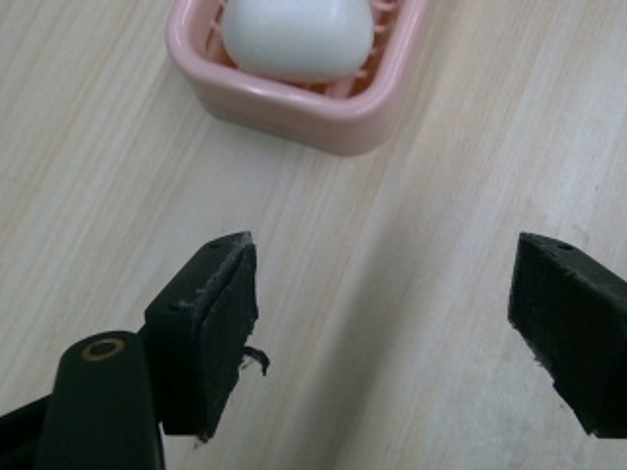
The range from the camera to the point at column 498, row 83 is 169 millimetres.
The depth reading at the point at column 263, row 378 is 162 millimetres.
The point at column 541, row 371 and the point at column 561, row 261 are 92 millimetres apart.
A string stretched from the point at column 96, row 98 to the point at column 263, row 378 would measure 136 millimetres.
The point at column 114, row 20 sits 191 millimetres from the camera.
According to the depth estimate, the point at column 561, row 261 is 81 millimetres from the camera.
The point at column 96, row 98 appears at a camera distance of 186 millimetres.
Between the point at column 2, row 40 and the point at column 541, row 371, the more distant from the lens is the point at column 2, row 40.
